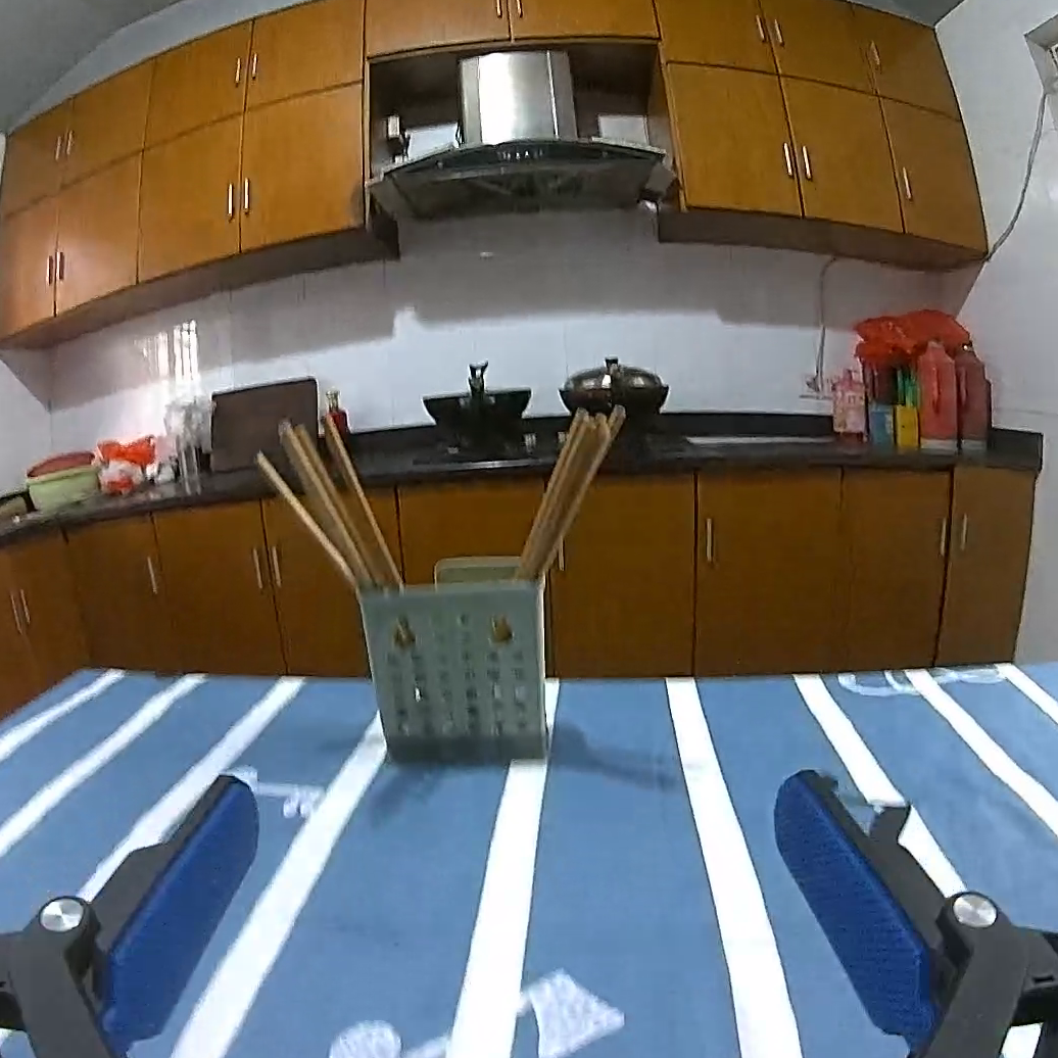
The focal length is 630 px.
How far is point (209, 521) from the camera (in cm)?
161.3
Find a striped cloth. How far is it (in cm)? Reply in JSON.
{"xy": [529, 1013], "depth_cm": 25.4}
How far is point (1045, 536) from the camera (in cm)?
144.6
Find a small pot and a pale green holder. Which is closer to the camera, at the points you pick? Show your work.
Small pot: at (609, 386), depth ≈ 167.1 cm
Pale green holder: at (455, 654), depth ≈ 45.5 cm
Compare the depths: 45.5 < 167.1
Closer: pale green holder
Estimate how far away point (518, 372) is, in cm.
201.8
